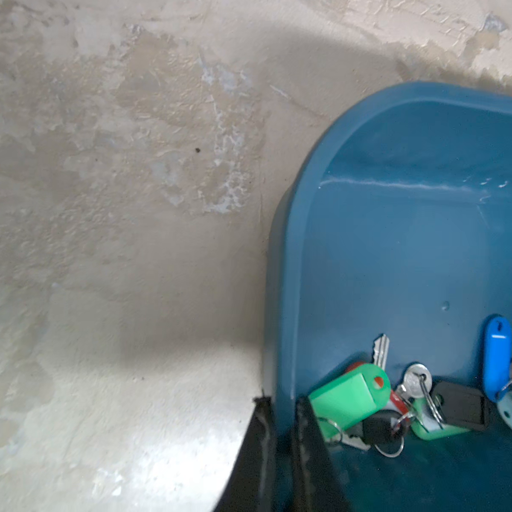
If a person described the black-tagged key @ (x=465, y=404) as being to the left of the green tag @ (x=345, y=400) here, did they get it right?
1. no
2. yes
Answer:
1. no
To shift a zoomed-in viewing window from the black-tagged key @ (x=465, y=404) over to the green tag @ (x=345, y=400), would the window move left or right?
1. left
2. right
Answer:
1. left
